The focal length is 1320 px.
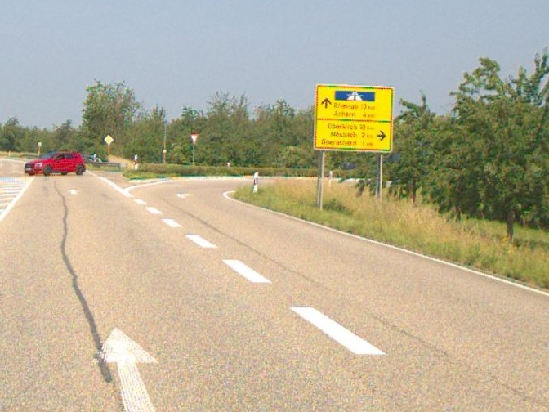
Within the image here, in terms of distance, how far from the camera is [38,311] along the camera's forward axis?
1332 centimetres

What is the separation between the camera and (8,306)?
13.6 m

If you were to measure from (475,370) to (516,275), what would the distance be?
9.34 m

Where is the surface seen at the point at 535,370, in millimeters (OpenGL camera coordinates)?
(2017, -1221, -10703)

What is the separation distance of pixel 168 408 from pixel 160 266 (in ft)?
36.0

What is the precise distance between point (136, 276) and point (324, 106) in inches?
853

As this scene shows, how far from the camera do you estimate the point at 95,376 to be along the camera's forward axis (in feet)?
30.7

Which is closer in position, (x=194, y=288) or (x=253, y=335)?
(x=253, y=335)

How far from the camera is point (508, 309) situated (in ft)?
51.1

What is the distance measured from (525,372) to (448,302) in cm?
534

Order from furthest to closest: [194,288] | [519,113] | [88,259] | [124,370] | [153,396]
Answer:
1. [519,113]
2. [88,259]
3. [194,288]
4. [124,370]
5. [153,396]

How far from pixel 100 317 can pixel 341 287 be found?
5120mm

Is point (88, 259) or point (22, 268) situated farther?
point (88, 259)

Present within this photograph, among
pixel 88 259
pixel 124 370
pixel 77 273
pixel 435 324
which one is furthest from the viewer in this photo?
pixel 88 259

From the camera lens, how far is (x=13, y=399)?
8.45 metres

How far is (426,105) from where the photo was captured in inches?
2319

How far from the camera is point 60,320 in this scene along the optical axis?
12.5 metres

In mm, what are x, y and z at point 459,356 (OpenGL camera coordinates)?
(1516, -1184, -11275)

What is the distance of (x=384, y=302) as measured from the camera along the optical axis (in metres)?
15.6

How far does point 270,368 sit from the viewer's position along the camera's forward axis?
10.2m

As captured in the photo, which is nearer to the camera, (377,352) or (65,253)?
(377,352)

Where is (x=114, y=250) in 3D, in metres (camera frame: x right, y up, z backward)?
(-2.69, -0.73, -22.21)

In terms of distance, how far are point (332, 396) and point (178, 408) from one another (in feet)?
4.00
